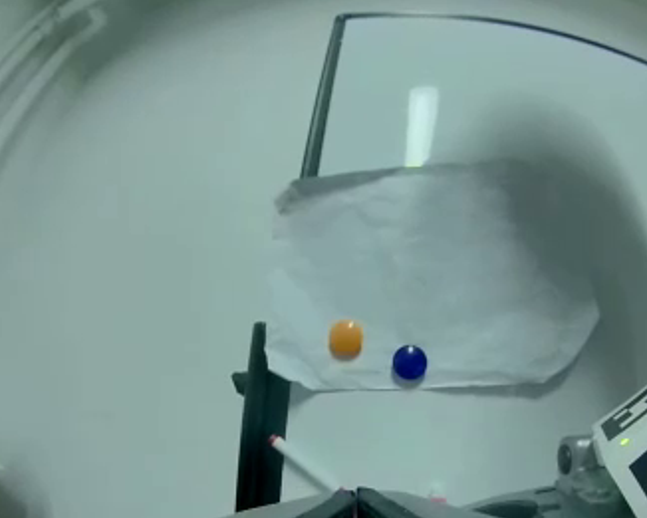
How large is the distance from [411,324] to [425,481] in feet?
0.440

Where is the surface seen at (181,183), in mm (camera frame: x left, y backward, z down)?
(208, -438, -118)

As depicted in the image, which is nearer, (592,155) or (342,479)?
(342,479)

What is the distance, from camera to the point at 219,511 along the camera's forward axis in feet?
0.730

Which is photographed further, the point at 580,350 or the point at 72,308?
the point at 72,308

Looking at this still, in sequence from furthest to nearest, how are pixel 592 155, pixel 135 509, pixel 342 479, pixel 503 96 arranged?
pixel 503 96 > pixel 592 155 > pixel 135 509 > pixel 342 479

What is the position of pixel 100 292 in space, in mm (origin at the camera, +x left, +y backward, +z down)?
(336, -401, 33)

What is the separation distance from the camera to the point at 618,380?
18.3 centimetres

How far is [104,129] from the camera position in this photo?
2.072ft

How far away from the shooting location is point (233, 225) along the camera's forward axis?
36.4cm

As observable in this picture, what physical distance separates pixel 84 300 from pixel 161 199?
0.650ft

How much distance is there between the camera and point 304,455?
0.216m

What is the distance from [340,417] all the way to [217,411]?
134 millimetres

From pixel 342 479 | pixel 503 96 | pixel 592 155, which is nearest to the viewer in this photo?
pixel 342 479

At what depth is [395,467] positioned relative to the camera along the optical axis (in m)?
0.198

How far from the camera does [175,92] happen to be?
1.936ft

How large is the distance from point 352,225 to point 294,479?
237 millimetres

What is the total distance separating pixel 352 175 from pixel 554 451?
314 mm

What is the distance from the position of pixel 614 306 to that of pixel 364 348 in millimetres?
245

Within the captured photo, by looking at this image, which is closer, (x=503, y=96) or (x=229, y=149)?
(x=503, y=96)

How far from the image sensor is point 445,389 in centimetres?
21.7

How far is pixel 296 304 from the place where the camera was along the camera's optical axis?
0.271m

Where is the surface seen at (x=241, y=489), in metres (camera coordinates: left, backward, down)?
(0.075, -0.200, 0.190)
